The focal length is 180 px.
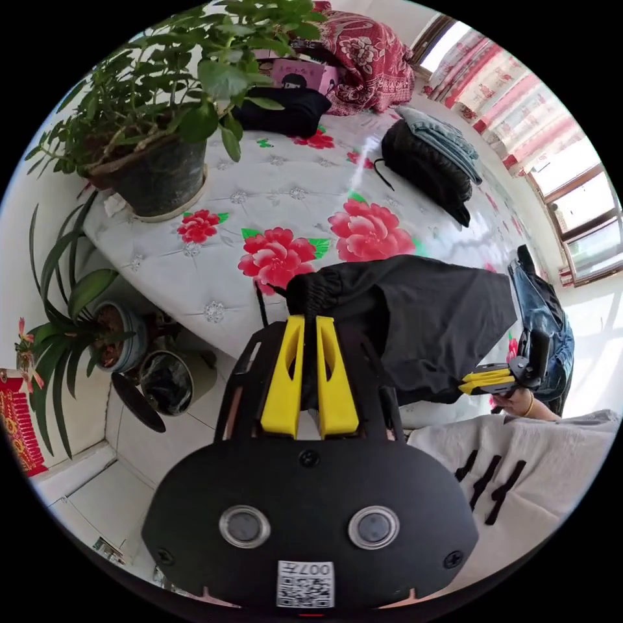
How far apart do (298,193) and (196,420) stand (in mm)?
1337

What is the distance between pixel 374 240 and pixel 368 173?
0.246m

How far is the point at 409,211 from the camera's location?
42.4 centimetres

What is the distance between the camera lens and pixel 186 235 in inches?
10.95

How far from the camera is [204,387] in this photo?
2.594 feet

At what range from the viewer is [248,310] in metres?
0.287

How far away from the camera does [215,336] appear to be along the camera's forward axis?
27.5cm

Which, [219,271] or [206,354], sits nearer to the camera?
[219,271]

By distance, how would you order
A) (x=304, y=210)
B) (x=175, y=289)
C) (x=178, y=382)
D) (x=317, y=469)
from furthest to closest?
1. (x=178, y=382)
2. (x=304, y=210)
3. (x=175, y=289)
4. (x=317, y=469)

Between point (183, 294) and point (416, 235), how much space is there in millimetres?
550

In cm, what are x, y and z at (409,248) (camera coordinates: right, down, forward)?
(23.8, -16.9, 39.5)

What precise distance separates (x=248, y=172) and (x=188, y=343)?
3.256 ft

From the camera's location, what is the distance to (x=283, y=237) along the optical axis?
1.071 ft

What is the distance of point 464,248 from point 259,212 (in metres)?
0.657

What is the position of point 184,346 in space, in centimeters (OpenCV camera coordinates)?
(-77.9, 17.7, 93.4)

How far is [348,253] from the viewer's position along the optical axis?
0.353m

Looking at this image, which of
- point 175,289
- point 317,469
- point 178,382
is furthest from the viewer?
point 178,382

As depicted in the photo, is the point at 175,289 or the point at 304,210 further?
the point at 304,210

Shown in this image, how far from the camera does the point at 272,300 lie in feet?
0.980

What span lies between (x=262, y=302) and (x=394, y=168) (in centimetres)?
58.9

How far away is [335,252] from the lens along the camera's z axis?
34.7cm

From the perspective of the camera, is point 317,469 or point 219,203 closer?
point 317,469

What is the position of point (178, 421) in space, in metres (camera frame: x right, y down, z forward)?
(-0.898, 0.693, 0.895)
